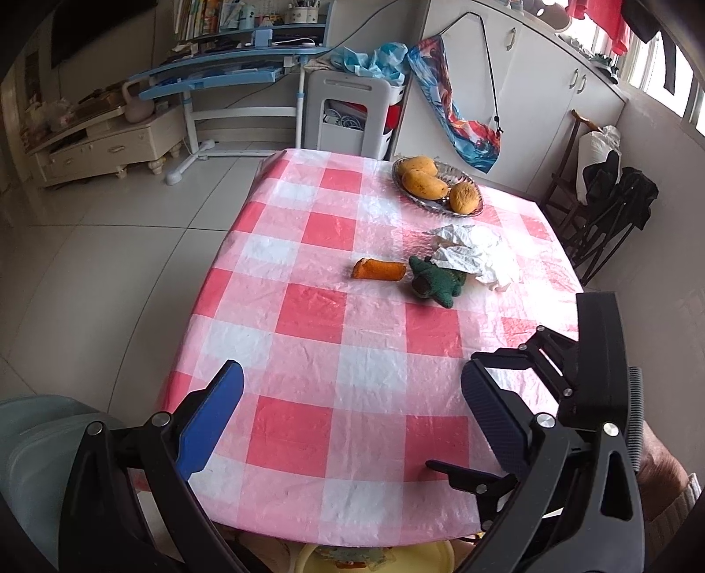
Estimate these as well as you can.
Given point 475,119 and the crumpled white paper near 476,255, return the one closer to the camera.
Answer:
The crumpled white paper near 476,255
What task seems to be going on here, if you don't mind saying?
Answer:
Picking up or tidying items
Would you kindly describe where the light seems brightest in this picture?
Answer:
At the right, near the window
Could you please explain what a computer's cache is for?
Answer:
A cache keeps frequently used data close at hand so that it can be accessed more quickly.
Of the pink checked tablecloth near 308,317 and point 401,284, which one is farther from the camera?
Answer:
Point 401,284
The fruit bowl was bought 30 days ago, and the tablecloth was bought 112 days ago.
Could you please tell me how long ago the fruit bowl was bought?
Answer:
30 days ago
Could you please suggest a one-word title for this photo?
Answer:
Tabletop
